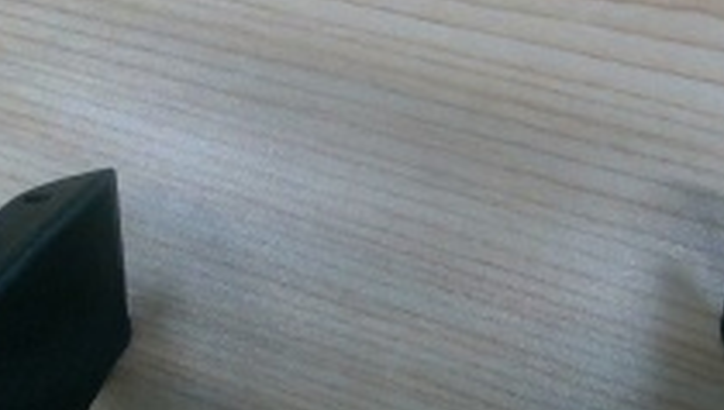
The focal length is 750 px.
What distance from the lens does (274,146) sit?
114 millimetres

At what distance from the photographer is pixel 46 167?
113mm

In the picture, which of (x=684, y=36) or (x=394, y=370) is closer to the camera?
(x=394, y=370)

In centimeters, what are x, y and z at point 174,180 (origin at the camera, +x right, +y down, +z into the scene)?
(-2.8, -0.4, 11.2)

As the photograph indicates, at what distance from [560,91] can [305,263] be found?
0.162 ft

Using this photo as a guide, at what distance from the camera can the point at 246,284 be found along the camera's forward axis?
105mm

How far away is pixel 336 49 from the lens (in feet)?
0.40

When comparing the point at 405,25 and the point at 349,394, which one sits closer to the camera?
the point at 349,394

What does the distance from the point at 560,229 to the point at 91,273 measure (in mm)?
65

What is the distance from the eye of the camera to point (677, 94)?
11.9 cm

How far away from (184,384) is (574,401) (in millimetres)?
51

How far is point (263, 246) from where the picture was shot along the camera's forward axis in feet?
0.35

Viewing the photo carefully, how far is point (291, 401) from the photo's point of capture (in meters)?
0.10

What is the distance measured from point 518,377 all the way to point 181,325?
0.151 ft

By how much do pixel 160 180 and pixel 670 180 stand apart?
76mm

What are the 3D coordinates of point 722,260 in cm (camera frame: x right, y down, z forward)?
(5.1, 0.8, 10.7)

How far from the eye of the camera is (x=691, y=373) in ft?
0.33

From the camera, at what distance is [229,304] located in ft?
0.34

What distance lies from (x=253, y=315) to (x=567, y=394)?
4.3 cm

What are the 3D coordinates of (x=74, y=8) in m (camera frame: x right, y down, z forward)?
(-0.049, -0.034, 0.126)

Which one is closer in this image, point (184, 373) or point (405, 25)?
point (184, 373)
